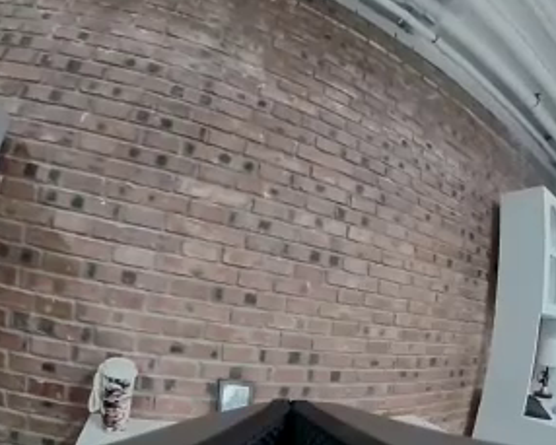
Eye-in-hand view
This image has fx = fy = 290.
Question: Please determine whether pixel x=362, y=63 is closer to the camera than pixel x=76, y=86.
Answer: no

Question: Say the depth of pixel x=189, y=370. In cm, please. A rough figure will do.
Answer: approximately 75 centimetres

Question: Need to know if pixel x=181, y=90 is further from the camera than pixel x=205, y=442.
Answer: yes

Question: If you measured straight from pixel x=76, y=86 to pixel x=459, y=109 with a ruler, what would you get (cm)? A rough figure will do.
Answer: approximately 173 centimetres

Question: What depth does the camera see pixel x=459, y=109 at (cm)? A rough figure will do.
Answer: approximately 144 centimetres

